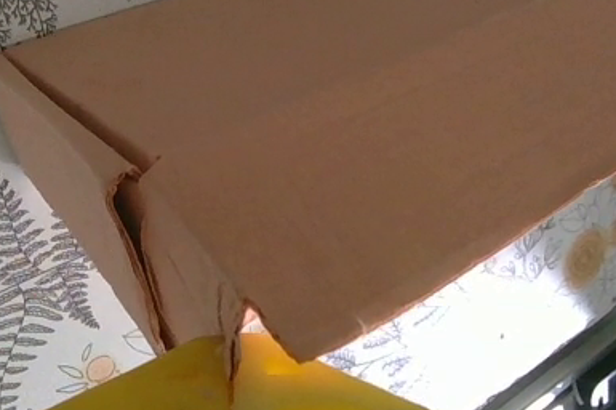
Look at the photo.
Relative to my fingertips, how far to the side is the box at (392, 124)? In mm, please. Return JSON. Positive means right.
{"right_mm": 29}
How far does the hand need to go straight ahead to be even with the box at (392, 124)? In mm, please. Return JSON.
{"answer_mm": 34}
